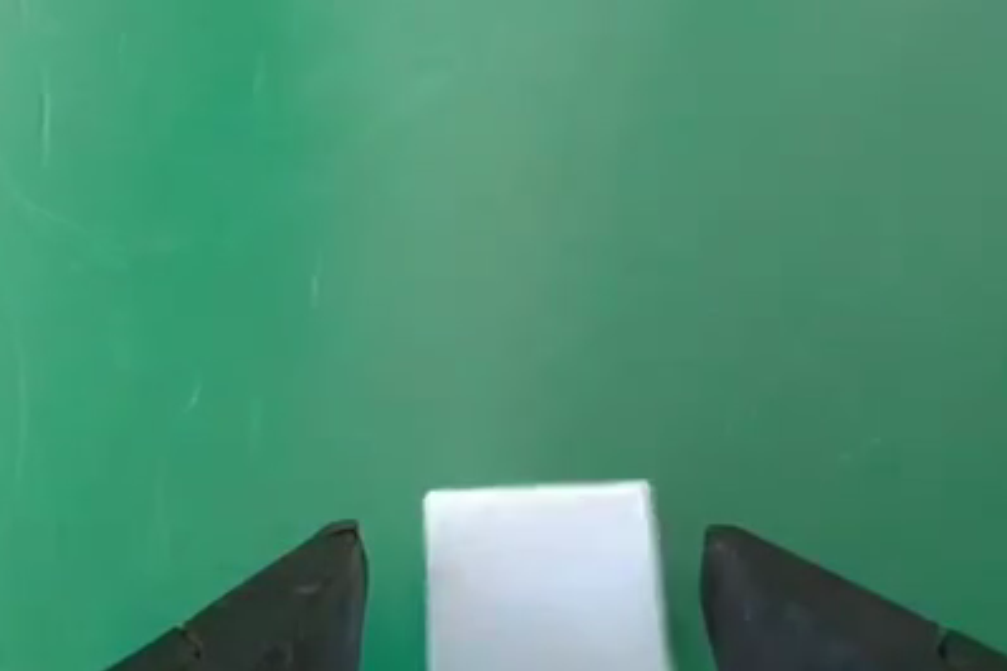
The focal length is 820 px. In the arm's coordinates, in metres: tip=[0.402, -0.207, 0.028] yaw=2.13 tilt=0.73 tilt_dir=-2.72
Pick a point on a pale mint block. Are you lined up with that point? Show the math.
Pale mint block: at (545, 596)
Where the gripper would land if lowered vertically: (538, 557)
Gap right in the image ≈ 0.000 m
Gap up in the image ≈ -0.006 m
Image right, in the arm's axes = (cos(yaw), sin(yaw)) = (cos(2.13), sin(2.13)) = (-0.531, 0.848)
Image up, in the arm's axes = (-sin(yaw), cos(yaw)) = (-0.848, -0.531)
Move = gap right · image right + gap up · image up = 0.000 · (-0.531, 0.848) + (-0.006) · (-0.848, -0.531) = (0.005, 0.003) m
Goal = tip + move = (0.402, -0.207) + (0.005, 0.003) = (0.407, -0.204) m
Distance to move = √(0.005² + 0.003²) = 0.006 m
Lined up (within 0.02 m)? 0.006 < 0.02, so yes
